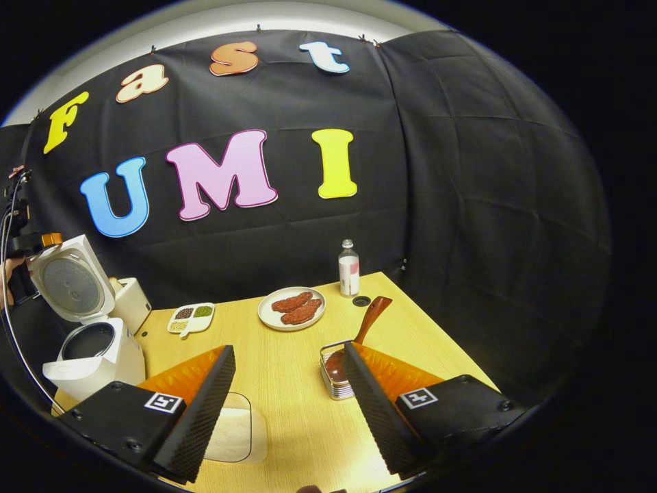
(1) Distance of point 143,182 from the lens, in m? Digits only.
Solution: 0.524
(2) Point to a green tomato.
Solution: Can't see any green tomato
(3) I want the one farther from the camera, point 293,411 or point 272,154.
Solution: point 272,154
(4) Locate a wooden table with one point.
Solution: 285,397
